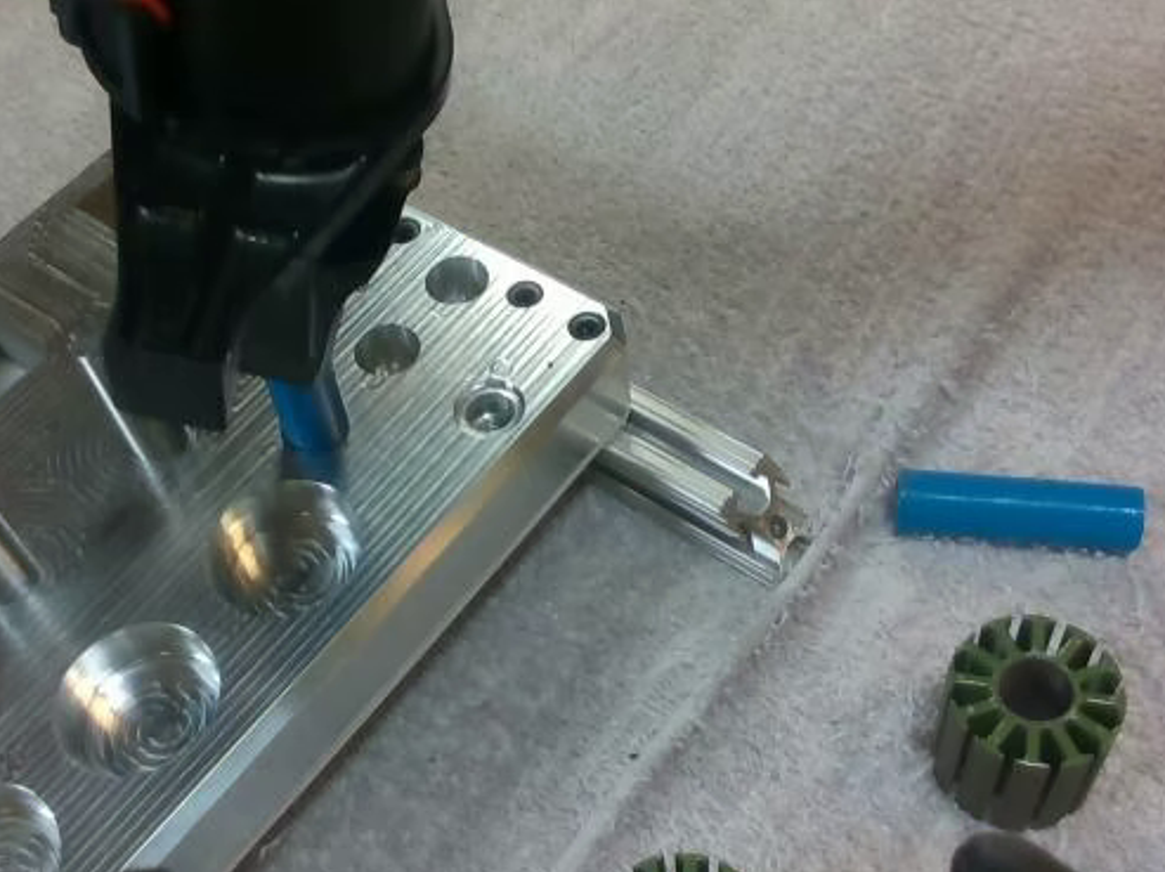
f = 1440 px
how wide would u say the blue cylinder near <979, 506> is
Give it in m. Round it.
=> 0.02 m
